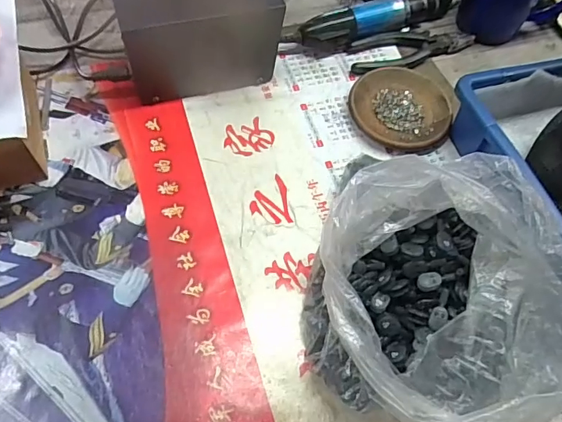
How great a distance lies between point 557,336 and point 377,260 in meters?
0.144

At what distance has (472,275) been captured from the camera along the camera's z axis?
1.229ft

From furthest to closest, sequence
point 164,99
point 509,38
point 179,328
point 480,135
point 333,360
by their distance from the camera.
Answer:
1. point 509,38
2. point 164,99
3. point 480,135
4. point 179,328
5. point 333,360

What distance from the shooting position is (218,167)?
0.484m

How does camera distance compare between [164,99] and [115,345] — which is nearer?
[115,345]

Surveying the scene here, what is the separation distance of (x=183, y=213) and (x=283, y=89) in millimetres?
191

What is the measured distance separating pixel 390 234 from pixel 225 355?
0.566ft

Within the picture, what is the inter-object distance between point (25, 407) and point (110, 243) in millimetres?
148

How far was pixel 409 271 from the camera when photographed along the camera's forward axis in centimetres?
39.1

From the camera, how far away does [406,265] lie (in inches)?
15.51

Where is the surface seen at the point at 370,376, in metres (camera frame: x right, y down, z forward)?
(0.065, 0.120, 0.335)

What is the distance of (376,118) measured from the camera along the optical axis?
51.8 centimetres

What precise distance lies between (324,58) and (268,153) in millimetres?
154

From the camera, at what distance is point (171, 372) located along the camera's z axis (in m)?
0.380

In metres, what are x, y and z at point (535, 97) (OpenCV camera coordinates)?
(0.277, -0.124, 0.501)

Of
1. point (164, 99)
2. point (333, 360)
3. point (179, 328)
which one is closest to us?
point (333, 360)

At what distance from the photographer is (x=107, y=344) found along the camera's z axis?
0.390 metres

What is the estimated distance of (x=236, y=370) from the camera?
384mm

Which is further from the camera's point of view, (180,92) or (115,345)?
(180,92)

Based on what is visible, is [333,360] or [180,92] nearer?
[333,360]

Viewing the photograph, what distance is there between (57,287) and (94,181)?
112 millimetres

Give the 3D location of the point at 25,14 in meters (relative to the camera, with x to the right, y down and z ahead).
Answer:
(-0.303, -0.233, 0.563)

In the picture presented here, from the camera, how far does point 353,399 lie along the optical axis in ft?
1.148
